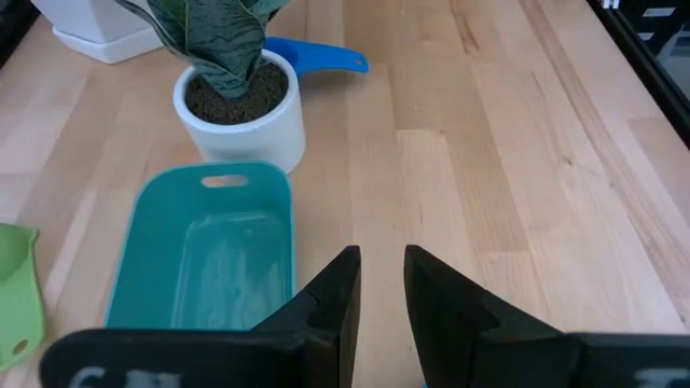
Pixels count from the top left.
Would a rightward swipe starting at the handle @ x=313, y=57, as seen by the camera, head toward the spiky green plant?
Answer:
No.
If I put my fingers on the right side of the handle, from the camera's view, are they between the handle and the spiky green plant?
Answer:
No.
